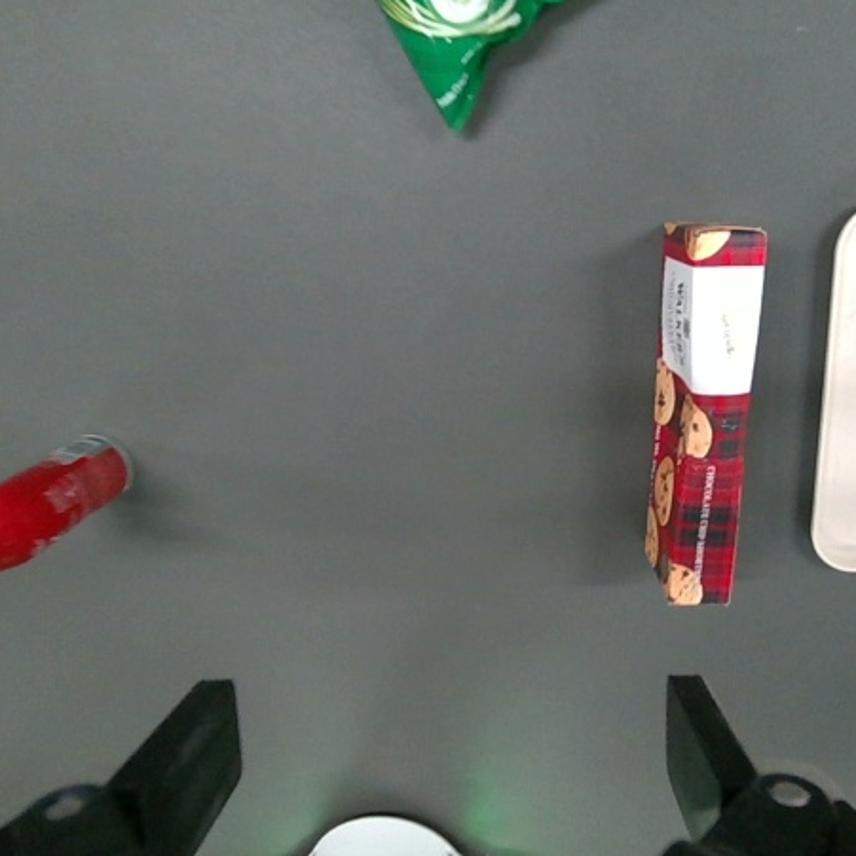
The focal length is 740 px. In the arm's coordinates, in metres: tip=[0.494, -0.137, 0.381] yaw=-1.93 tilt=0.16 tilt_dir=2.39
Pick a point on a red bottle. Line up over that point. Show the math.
Red bottle: pixel (4, 526)
Going straight down, the gripper lands at: (511, 358)
Gap right in the image ~ -0.296 m
Gap up in the image ~ -0.076 m
Image right, in the arm's axes = (cos(yaw), sin(yaw)) = (cos(-1.93), sin(-1.93)) = (-0.352, -0.936)
Image up, in the arm's axes = (-sin(yaw), cos(yaw)) = (0.936, -0.352)
Move = gap right * image right + gap up * image up = -0.296 * (-0.352, -0.936) + (-0.076) * (0.936, -0.352) = (0.033, 0.304) m
Target = tip + move = (0.494, -0.137) + (0.033, 0.304) = (0.527, 0.167) m
Length of the move = sqrt(0.033**2 + 0.304**2) = 0.306 m
Lined up before moving (within 0.02 m)? 0.306 >= 0.02, so no
